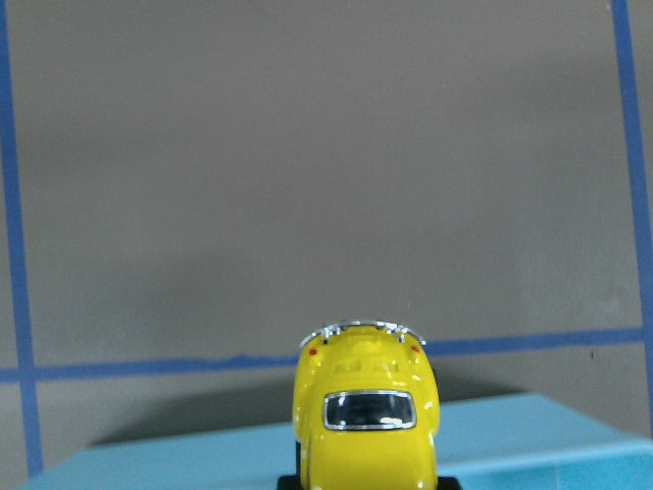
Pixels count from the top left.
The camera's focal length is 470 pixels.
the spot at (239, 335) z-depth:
317 mm
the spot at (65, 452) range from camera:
316 mm
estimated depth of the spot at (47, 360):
316 mm
